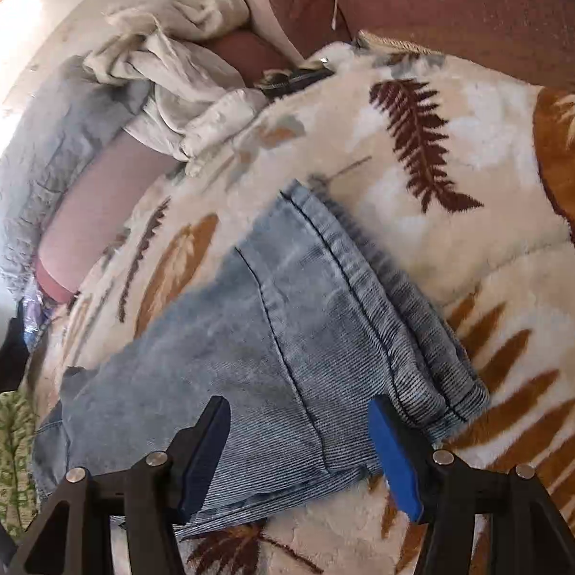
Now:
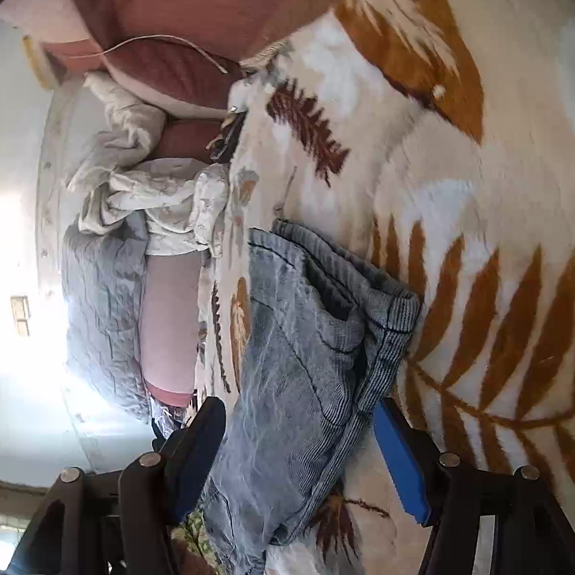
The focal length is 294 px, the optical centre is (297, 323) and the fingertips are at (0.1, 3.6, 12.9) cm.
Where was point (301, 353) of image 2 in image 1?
[299, 364]
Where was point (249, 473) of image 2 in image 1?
[116, 433]
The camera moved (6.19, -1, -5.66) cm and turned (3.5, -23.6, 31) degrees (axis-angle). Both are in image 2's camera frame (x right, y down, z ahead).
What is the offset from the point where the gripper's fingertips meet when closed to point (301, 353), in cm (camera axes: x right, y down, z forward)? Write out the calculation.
Same point in image 1: (299, 364)
Lens distortion: small
With the camera's turn undone = (299, 364) rotated by (-3.5, 23.6, -31) degrees = (452, 345)
Disparity in x = 452 - 301 = 151 px
Pixels from centre = 452 - 297 = 155 px
Depth = (focal length × move right - pixels from centre × move ahead) / disparity = (294 × 6.19 - 155 × (-5.66)) / 151 = (1819.86 - (-877.3)) / 151 = 2697.16 / 151 = 17.9 cm
Right of the camera = (x - centre x) × depth / focal length = (301 - 297) × 17.9 / 294 = 0.2 cm
Down from the camera = (y - centre y) × depth / focal length = (353 - 323) × 17.9 / 294 = 1.8 cm
Offset = (right, down, depth) - fingertips = (0.2, 1.8, 17.9) - (0.1, 3.6, 12.9) = (0.1, -1.8, 5.0) cm
Would the fingertips close on that exact spot? no
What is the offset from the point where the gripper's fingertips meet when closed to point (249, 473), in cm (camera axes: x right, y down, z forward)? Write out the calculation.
Same point in image 1: (116, 433)
Lens distortion: too large to triangulate
Depth by eye ≈ 29.3 cm
Right of the camera ≈ -5.3 cm
Down from the camera ≈ 16.6 cm
Offset = (right, down, depth) - fingertips = (-5.3, 16.6, 29.3) - (0.1, 3.6, 12.9) = (-5.4, 13.0, 16.4) cm
Would the fingertips close on that exact spot? no
